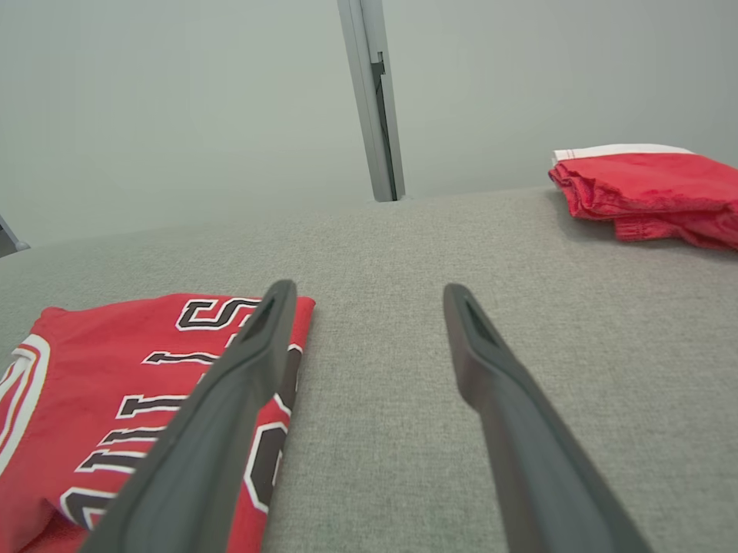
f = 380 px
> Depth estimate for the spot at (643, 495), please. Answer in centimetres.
15cm
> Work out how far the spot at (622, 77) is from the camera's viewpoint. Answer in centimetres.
58cm
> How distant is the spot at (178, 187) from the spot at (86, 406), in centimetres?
74cm
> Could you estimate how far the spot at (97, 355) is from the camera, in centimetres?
23cm
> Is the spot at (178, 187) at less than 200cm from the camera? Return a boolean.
true
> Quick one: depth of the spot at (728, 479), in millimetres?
150mm
